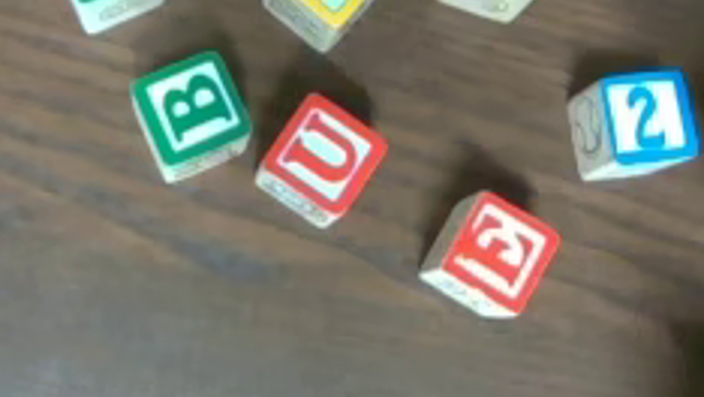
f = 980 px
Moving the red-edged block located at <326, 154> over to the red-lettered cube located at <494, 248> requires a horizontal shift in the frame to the right.
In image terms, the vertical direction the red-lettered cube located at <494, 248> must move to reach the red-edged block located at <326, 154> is up.
